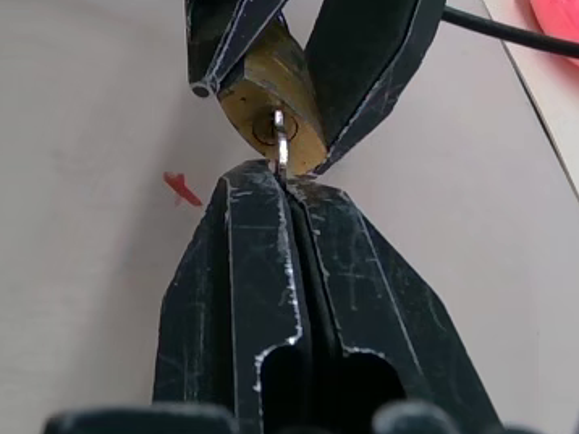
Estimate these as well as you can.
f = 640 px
1. How far off is the key located at (282, 136) from whoever took this picture (millimeters)? Answer in JSON.
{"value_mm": 117}
2. Can you tell if the tiny red scrap located at (183, 190) is more than 440 mm away from the camera? Answer in JSON.
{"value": false}
3. closer to camera: the spot at (75, 201) or the spot at (238, 97)? Answer in JSON.
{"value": "spot at (238, 97)"}
